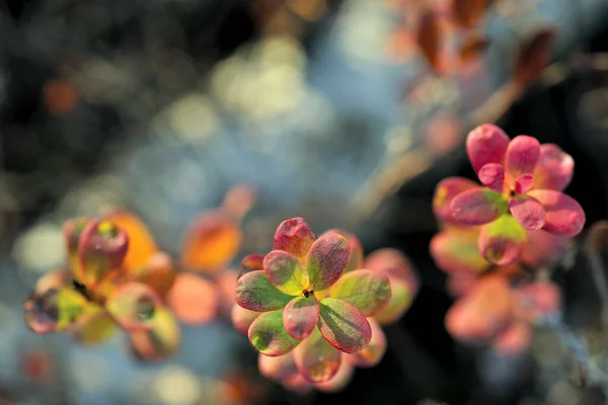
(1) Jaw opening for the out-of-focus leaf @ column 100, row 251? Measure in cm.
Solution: It's about 1.1 centimetres across.
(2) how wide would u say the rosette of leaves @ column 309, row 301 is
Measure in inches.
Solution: Around 1.1 inches across.
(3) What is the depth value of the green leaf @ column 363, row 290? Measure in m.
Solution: Maybe 0.205 metres.
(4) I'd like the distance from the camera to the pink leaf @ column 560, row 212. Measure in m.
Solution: I'd say 0.204 metres.
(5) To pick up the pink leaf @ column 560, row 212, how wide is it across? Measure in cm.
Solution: Something like 0.9 centimetres.
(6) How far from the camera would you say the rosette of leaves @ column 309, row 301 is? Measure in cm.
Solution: Roughly 19.4 centimetres from the viewpoint.
